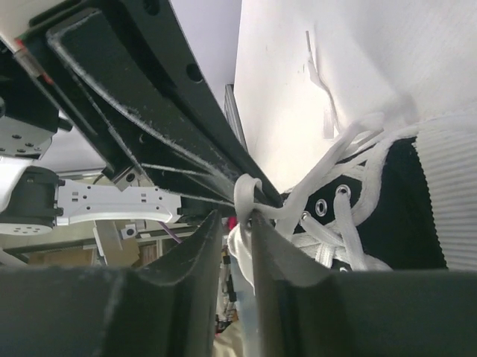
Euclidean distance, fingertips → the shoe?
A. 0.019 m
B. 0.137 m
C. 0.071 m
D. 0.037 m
C
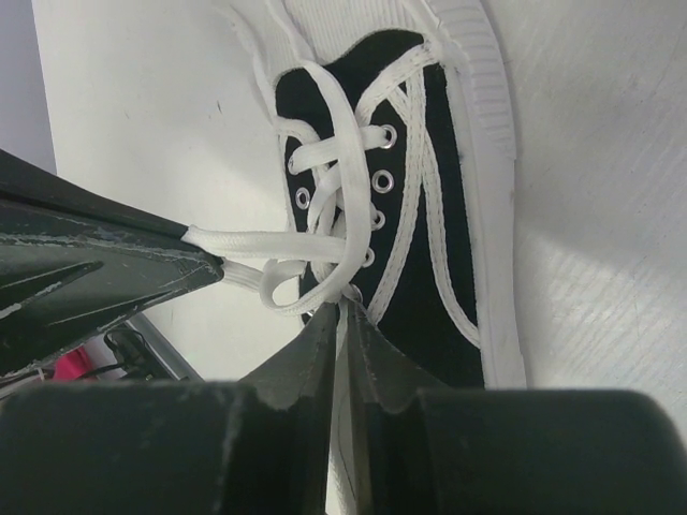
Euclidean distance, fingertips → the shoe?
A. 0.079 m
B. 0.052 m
A
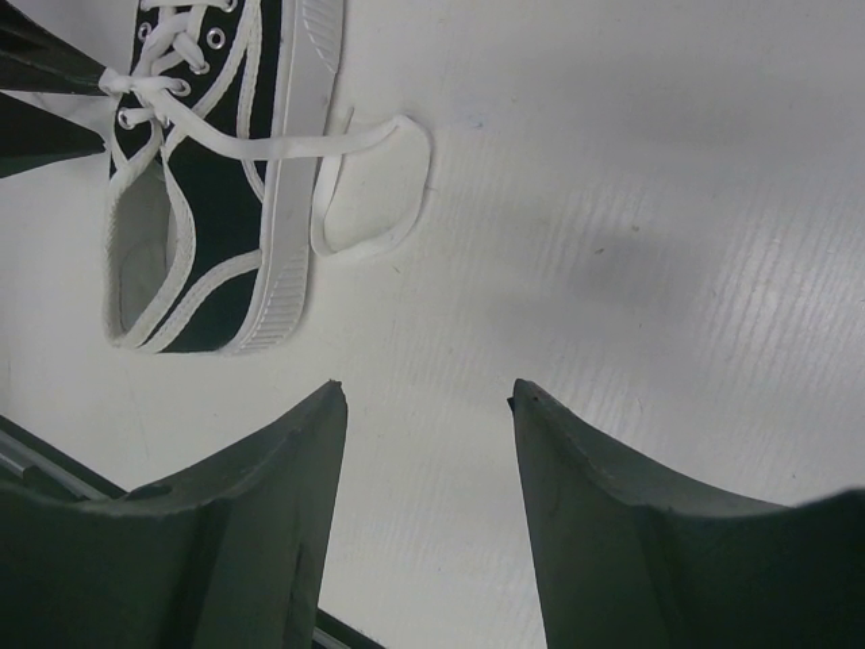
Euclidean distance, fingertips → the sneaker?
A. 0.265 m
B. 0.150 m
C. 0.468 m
B
